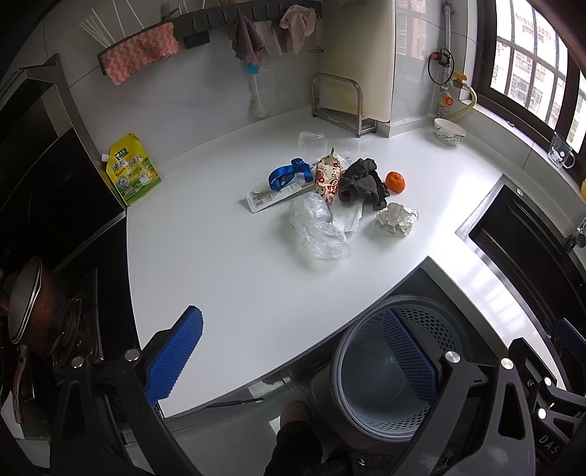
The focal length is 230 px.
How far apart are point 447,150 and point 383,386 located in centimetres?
70.4

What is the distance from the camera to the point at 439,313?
13.50 inches

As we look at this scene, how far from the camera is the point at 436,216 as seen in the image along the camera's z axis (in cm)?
37.8

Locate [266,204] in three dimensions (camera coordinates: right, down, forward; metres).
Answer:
(-0.052, -0.079, 0.424)

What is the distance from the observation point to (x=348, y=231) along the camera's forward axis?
375 millimetres

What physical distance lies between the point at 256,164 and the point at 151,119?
328mm

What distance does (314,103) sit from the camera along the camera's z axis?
0.644m

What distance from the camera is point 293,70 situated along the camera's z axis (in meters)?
0.532

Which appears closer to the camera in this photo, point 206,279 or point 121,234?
point 206,279

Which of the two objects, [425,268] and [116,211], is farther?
[116,211]

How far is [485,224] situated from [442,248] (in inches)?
6.53

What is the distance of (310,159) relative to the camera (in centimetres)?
45.2

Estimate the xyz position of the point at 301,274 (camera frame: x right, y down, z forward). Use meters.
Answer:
(0.013, 0.043, 0.336)

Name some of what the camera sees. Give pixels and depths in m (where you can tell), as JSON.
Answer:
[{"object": "grey perforated waste basket", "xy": [384, 369], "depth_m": 0.490}, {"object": "patterned snack wrapper", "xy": [329, 177], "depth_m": 0.387}, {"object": "crumpled white paper", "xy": [397, 218], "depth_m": 0.332}, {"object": "dark grey rag", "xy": [362, 182], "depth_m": 0.350}, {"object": "black stove", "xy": [82, 320]}, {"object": "yellow seasoning pouch", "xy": [134, 170], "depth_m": 0.475}]

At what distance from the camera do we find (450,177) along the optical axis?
44.9cm

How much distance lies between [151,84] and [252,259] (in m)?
0.522

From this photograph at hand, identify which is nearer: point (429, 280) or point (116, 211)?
point (429, 280)

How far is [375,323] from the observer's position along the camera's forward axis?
42.1 cm
